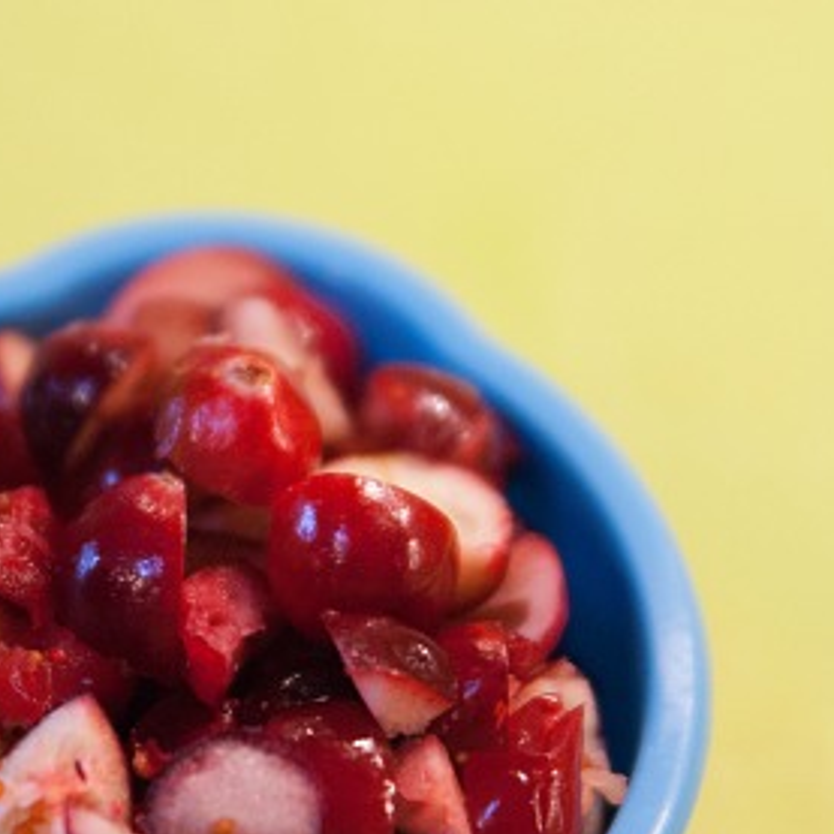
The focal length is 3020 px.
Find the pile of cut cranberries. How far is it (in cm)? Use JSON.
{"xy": [140, 690], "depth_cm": 20.0}
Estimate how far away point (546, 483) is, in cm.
22.0
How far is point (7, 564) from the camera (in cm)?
20.1
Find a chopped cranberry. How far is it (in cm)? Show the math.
Pixel: (127, 573)
Opposite edges: (127, 660), (130, 477)
Size in pixels = √((130 − 127)² + (660 − 477)²) = 183 px
Real size ≈ 1.2 cm
Depth = focal length × real size ÷ size in pixels = 3020 × 1.2 ÷ 183 = 19.8 cm
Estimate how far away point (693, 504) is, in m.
0.25
